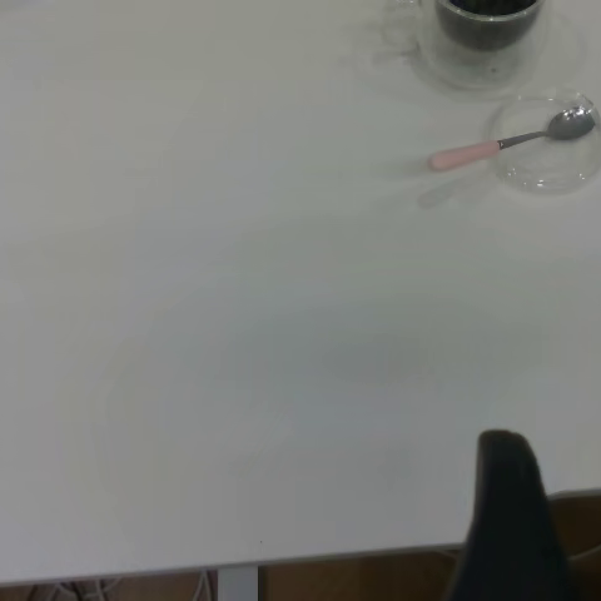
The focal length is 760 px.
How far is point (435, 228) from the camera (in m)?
0.541
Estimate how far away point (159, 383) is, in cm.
49.2
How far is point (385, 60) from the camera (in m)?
0.607
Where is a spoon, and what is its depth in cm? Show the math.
Position in the image: (571, 124)
Edges: (434, 170), (593, 117)
Size in the image = sqrt((593 - 434)^2 + (170 - 117)^2) = 168 px
Physical size: about 12.7 cm
Depth = focal length * physical size / size in the image = 760 * 12.7 / 168 = 57.5 cm
